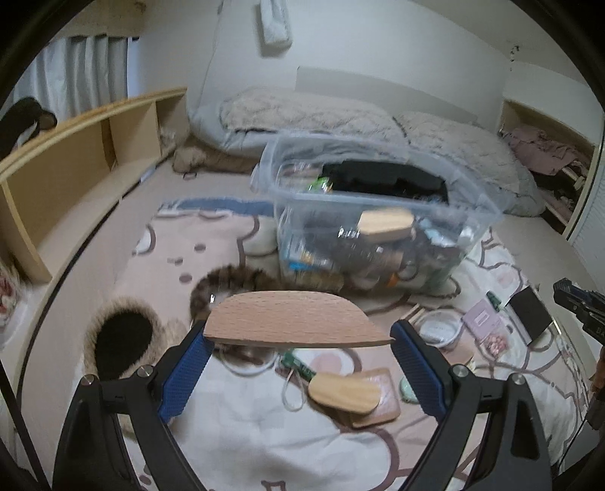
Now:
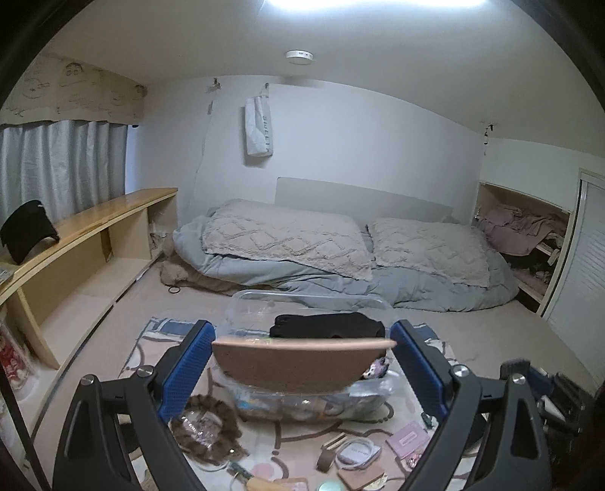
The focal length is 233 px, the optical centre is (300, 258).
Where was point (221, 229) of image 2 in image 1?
[243, 105]
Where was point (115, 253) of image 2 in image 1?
[119, 160]
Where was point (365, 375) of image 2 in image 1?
[446, 215]
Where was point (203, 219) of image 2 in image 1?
[220, 102]
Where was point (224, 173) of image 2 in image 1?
[238, 66]
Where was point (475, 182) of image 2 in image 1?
[499, 98]
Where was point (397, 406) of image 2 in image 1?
[463, 283]
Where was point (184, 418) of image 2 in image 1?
[210, 298]
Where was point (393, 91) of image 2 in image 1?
out of view
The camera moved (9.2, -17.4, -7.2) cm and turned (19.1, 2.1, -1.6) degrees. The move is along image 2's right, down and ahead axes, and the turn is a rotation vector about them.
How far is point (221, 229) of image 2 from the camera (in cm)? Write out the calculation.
In image 1: (243, 105)
Lens distortion: too large to triangulate
Depth ≈ 86.8 cm
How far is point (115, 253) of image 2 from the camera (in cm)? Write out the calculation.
In image 1: (119, 160)
Lens distortion: too large to triangulate
Depth ≈ 88.3 cm
